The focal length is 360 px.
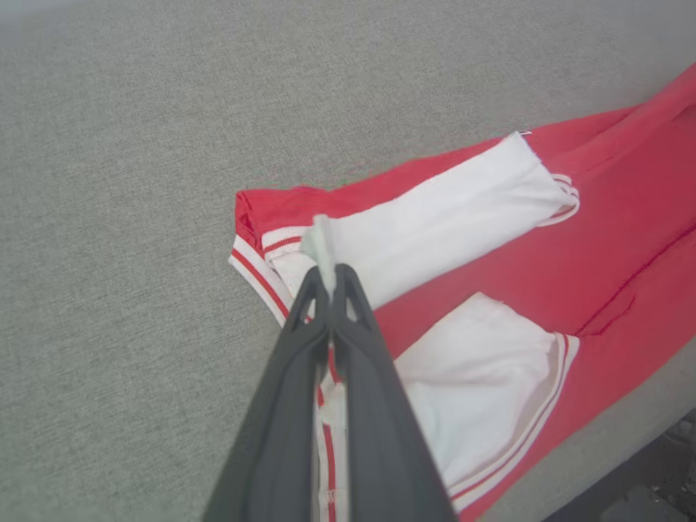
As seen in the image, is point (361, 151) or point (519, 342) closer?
point (519, 342)

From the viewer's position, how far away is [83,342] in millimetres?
190

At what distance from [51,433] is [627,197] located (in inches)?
15.56

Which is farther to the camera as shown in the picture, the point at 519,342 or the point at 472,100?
the point at 472,100

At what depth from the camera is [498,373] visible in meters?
0.200

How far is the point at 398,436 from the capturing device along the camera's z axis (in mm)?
59

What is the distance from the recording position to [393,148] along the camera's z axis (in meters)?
0.252

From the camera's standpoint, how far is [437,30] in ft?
0.995

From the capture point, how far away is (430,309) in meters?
0.218

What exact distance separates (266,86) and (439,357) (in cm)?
22.4

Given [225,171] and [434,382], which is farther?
[225,171]

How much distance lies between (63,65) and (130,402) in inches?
10.14

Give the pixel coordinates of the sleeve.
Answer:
[441,217]

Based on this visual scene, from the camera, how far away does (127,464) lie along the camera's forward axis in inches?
6.98

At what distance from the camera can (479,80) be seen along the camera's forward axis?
0.933 feet

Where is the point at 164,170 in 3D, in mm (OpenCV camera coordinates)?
(-119, -59, 229)

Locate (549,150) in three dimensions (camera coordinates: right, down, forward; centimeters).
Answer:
(15.1, -8.3, 26.3)

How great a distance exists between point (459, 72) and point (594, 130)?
4.58 inches
